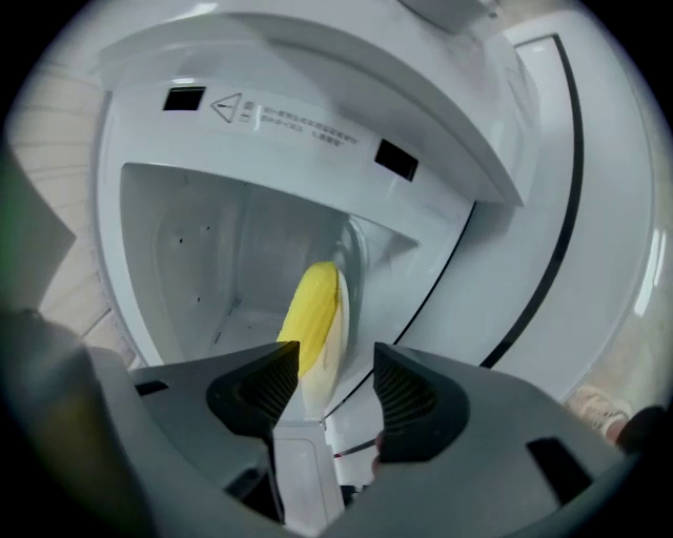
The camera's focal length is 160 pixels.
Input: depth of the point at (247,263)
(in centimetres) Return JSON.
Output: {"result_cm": 35.2}
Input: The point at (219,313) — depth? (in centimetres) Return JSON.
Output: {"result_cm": 29.3}
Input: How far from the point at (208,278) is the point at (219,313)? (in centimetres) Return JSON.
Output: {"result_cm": 9.8}
